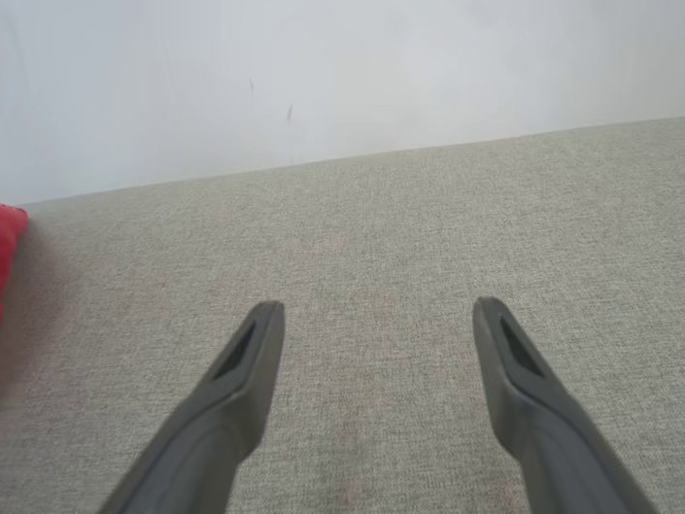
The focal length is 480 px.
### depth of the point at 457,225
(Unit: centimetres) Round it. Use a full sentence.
The estimated depth of the point at 457,225 from the camera is 27 cm.

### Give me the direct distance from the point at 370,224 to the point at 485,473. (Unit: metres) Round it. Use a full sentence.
The point at 370,224 and the point at 485,473 sit about 0.17 m from each other.

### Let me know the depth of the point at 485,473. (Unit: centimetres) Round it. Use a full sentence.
From the lens, the point at 485,473 is about 15 cm away.

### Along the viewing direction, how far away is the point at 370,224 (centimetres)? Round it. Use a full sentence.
The point at 370,224 sits 28 cm from the camera.

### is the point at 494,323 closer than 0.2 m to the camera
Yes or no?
Yes.

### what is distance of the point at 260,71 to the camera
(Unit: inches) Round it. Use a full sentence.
The distance between the lens and the point at 260,71 is 21 in.

